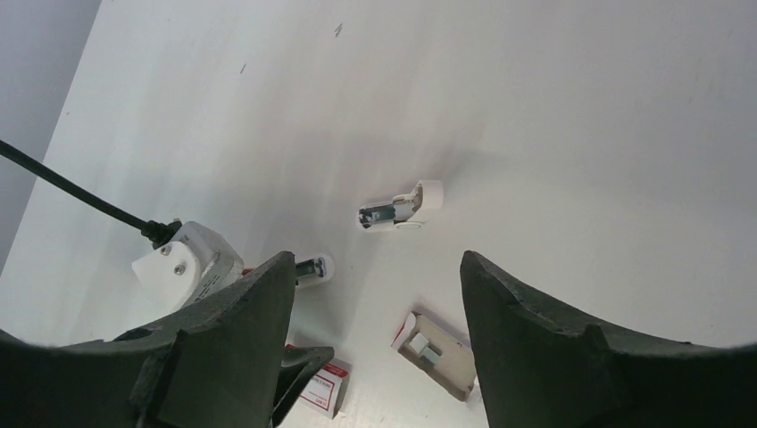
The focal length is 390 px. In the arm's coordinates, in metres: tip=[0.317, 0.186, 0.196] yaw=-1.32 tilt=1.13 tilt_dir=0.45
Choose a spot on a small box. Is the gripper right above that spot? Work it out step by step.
Small box: pixel (321, 396)
Spot straight below the gripper: (462, 276)
Offset right in the picture ~ -0.122 m
Offset up in the picture ~ -0.102 m
Picture right, in the arm's axes = (cos(yaw), sin(yaw)) = (cos(-1.32), sin(-1.32)) = (0.248, -0.969)
Picture up, in the arm's axes = (-sin(yaw), cos(yaw)) = (0.969, 0.248)
Move = offset right * picture right + offset up * picture up = -0.122 * (0.248, -0.969) + (-0.102) * (0.969, 0.248) = (-0.129, 0.093) m
New position = tip + move = (0.317, 0.186) + (-0.129, 0.093) = (0.188, 0.279) m
Distance to move = sqrt((-0.129)**2 + 0.093**2) = 0.159 m
Lined up (within 0.02 m)? 0.159 >= 0.02, so no
